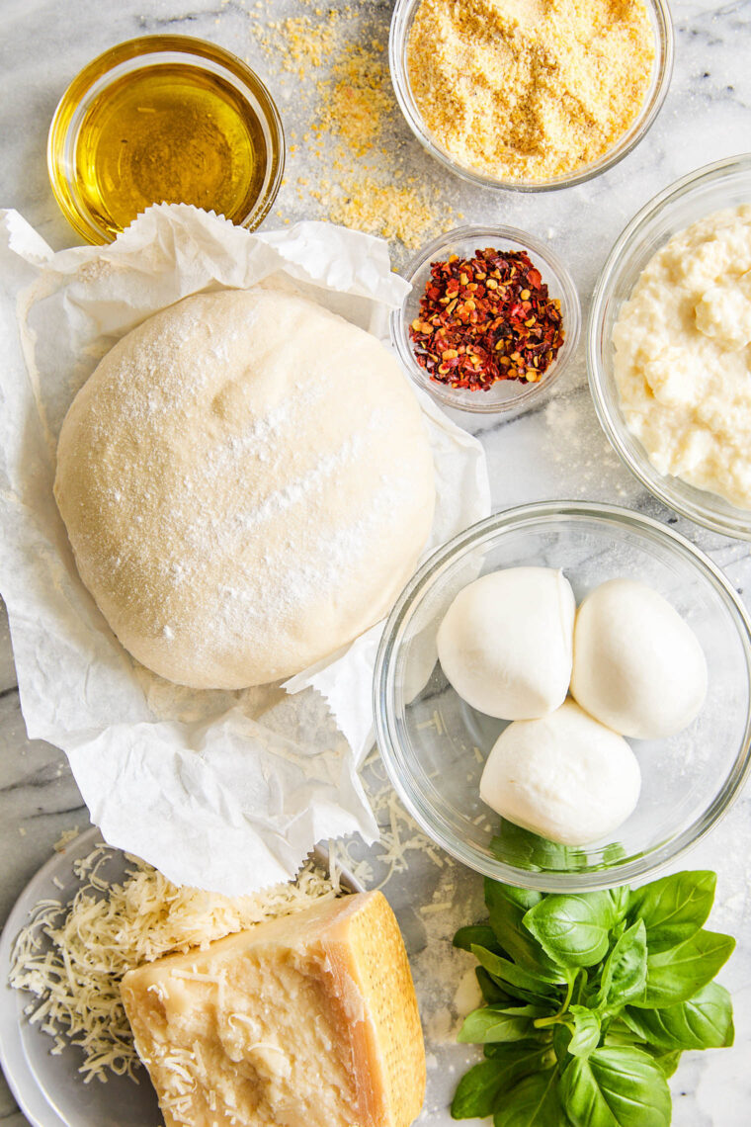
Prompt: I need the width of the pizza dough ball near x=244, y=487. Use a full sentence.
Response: The physical width of the pizza dough ball near x=244, y=487 comes out to 15.4 cm.

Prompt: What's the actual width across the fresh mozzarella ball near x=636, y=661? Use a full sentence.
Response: For the fresh mozzarella ball near x=636, y=661, the width is 6.2 cm.

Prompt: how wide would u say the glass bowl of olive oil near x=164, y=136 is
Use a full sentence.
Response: The true width of the glass bowl of olive oil near x=164, y=136 is 9.9 cm.

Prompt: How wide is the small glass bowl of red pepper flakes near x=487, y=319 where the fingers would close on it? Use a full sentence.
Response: The physical width of the small glass bowl of red pepper flakes near x=487, y=319 comes out to 7.5 cm.

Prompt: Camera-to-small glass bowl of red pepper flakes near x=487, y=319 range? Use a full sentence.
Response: The estimated depth of the small glass bowl of red pepper flakes near x=487, y=319 from the camera is 56.5 cm.

